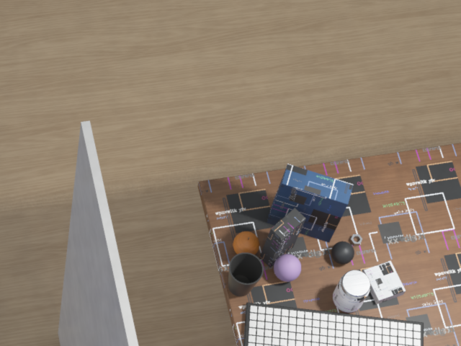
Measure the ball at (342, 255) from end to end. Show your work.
Real size: about 5.4 cm
Edge pixels: (342, 241), (342, 264)
Size in the image = 264 - 241 = 23 px
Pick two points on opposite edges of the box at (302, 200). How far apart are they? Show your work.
Real size: about 16.2 cm
Edge pixels: (277, 193), (342, 213)
Size in the image = sqrt((342 - 277)^2 + (213 - 193)^2) = 68 px
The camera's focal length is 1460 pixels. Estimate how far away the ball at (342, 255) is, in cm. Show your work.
Depth = focal length * real size / size in the image = 1460 * 5.4 / 23 = 342.8 cm
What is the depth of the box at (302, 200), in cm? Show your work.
Depth = focal length * real size / size in the image = 1460 * 16.2 / 68 = 347.8 cm
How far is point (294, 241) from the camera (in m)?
3.54
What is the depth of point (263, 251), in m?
3.52
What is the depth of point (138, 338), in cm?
441.9
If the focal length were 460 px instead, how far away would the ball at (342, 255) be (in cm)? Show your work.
Depth = focal length * real size / size in the image = 460 * 5.4 / 23 = 108.0 cm
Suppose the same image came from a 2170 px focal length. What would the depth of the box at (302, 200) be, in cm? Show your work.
Depth = focal length * real size / size in the image = 2170 * 16.2 / 68 = 517.0 cm
